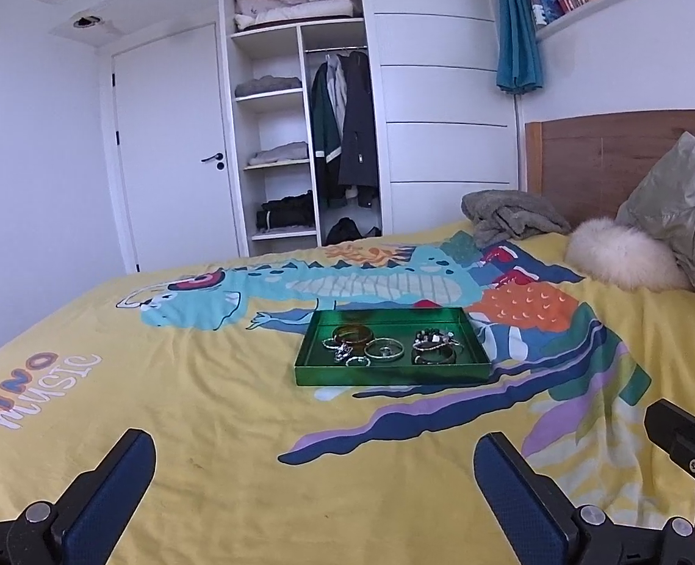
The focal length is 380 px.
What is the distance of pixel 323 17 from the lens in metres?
1.608

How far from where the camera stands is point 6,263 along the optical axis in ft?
4.402

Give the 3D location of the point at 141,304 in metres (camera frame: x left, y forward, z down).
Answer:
(0.584, 0.958, 0.052)

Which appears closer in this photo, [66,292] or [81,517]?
[81,517]

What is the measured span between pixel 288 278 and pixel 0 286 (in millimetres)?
1584

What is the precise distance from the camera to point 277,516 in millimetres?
328

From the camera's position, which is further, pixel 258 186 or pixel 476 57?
pixel 258 186

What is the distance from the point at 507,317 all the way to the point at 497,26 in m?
1.679

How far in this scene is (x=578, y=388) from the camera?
0.468 metres

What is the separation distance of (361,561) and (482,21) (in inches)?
84.59

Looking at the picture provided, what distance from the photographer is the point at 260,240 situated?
204.5 centimetres

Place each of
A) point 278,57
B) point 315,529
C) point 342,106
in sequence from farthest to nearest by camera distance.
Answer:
point 278,57
point 342,106
point 315,529

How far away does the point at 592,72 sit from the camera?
985 millimetres

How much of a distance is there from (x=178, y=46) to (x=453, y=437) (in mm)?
2728

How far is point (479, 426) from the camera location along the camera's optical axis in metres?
0.440

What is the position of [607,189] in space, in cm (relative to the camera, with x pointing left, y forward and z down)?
(-85.0, 98.9, -32.3)

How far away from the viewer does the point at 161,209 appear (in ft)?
7.797

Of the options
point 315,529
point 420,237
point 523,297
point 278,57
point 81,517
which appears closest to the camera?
point 81,517

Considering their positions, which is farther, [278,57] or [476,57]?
[278,57]

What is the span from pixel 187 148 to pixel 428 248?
71.75 inches

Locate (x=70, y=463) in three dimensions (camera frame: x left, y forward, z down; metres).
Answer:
(0.363, 0.352, 0.231)

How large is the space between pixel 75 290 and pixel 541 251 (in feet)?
7.976

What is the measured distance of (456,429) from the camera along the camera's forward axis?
1.453 feet
